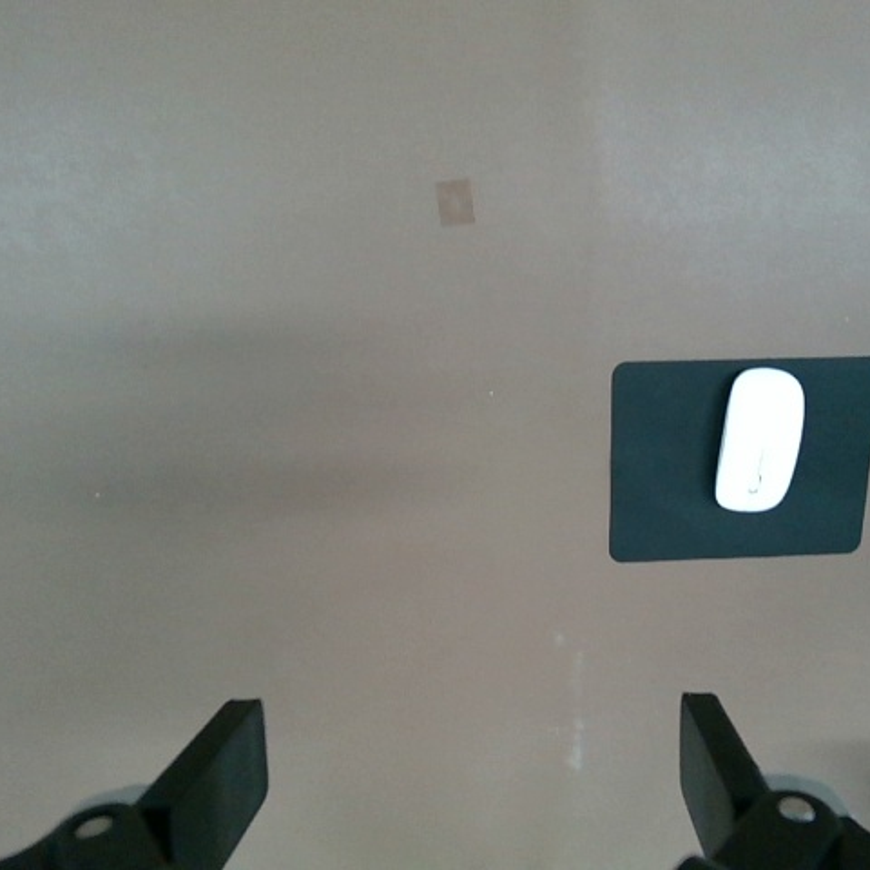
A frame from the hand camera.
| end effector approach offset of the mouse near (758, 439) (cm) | 37 |
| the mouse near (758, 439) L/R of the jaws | right |
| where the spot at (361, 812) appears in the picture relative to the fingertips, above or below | below |
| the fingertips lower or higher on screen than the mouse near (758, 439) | lower |
